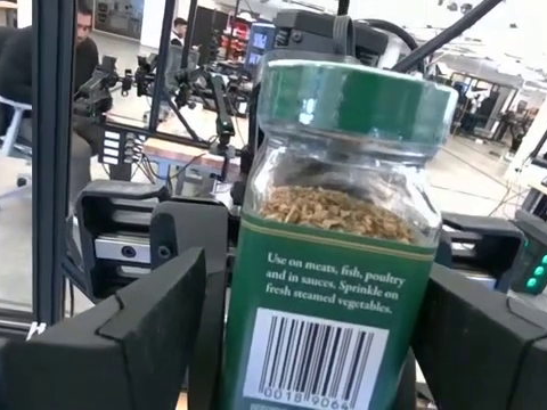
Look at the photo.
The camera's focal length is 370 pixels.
Question: depth of the surface at (528, 165)
Report lengths in cm. Don't use digits.
Answer: three hundred seventy-five centimetres

Question: depth of the surface at (416, 100)
Report lengths in cm. Don't use digits.
Answer: seven centimetres

Question: depth of the surface at (341, 113)
Report lengths in cm. Don't use digits.
Answer: seven centimetres

Question: depth of the surface at (22, 174)
Report lengths in cm. Don't use digits.
Answer: two hundred seventy-six centimetres

Question: depth of the surface at (373, 267)
Report lengths in cm. Don't use digits.
Answer: eight centimetres

Question: depth of the surface at (286, 254)
Report lengths in cm. Don't use digits.
Answer: eight centimetres

